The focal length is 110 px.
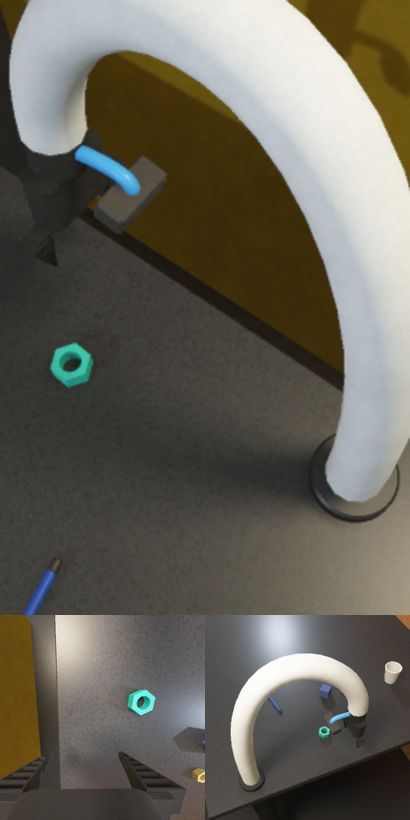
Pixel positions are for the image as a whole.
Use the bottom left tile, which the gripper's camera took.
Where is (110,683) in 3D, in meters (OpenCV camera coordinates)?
(0.013, -0.062, 0.210)

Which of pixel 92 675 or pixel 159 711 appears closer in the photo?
pixel 92 675

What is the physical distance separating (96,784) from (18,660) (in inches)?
32.12

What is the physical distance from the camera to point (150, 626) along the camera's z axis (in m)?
0.199

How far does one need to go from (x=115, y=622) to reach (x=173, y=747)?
269 millimetres

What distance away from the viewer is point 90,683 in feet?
0.667

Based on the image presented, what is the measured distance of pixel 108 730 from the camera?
23.3 centimetres

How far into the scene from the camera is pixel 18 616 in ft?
2.072

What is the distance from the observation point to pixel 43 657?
2.789ft

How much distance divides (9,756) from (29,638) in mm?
834

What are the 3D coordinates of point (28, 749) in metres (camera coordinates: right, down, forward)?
(-0.564, 0.245, 0.794)

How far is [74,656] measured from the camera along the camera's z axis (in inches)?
7.40

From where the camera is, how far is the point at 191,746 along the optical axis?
27.5 centimetres

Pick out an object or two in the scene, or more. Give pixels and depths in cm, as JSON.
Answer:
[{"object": "nut", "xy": [146, 703], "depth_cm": 22.1}]

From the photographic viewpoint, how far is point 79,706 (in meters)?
0.210

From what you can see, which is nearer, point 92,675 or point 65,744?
point 92,675

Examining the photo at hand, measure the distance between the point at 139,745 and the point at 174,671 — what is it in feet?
0.514
